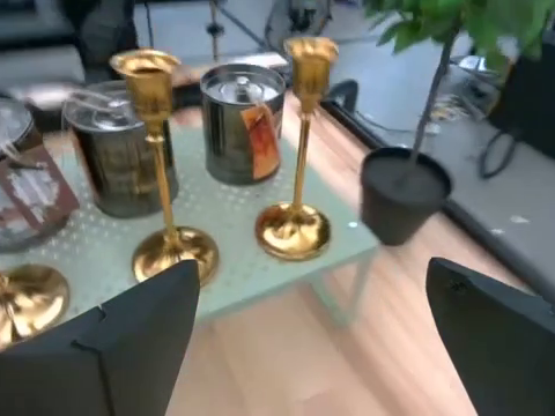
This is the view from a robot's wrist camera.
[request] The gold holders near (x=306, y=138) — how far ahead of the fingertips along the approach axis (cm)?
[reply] 17.0 centimeters from the fingertips.
